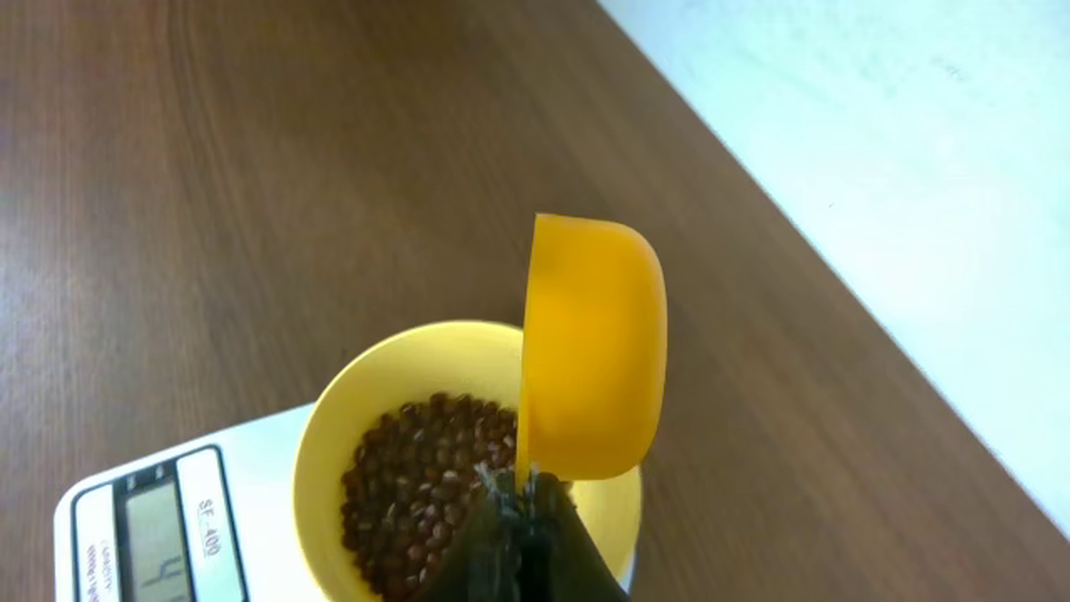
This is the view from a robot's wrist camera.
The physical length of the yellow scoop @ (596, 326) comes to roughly 5.9 cm.
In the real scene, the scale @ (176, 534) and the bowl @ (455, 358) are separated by 12.9 cm, point to point.
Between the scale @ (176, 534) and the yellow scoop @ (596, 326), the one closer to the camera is the yellow scoop.
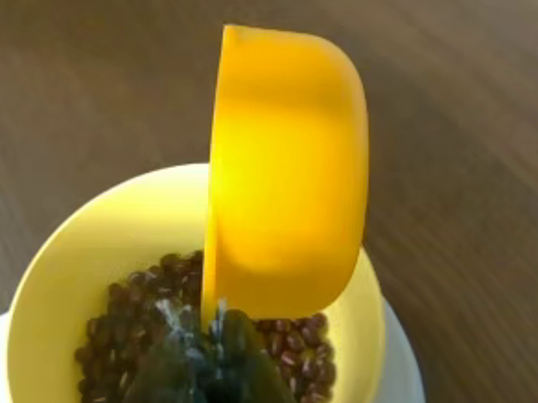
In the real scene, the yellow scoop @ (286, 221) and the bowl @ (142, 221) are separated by 13.6 cm, point to point.
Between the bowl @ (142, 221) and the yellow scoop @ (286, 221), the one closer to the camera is the yellow scoop.
